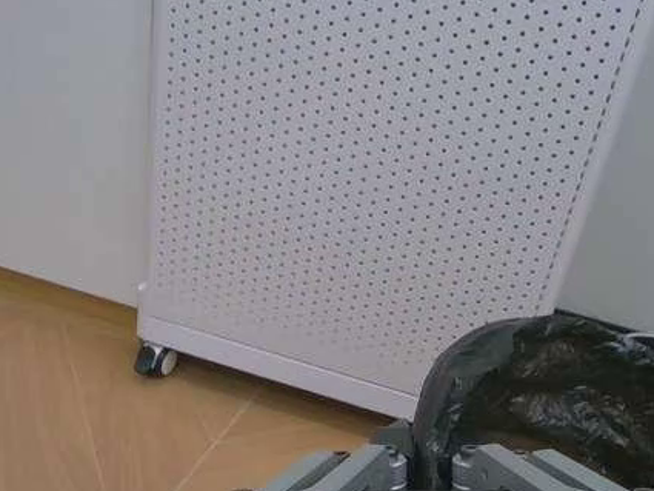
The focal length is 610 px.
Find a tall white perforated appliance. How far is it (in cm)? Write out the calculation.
Pixel: (391, 97)
Edges: (154, 151), (597, 172)
Apparent size = √((597 − 154)² + (172 − 151)²) = 443 px
True size ≈ 52.2 cm
Distance from the camera = focal length × true size ÷ apparent size = 610 × 52.2 ÷ 443 = 71.9 cm
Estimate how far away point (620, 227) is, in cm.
117.6
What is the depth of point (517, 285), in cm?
71.0
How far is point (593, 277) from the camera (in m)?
1.229
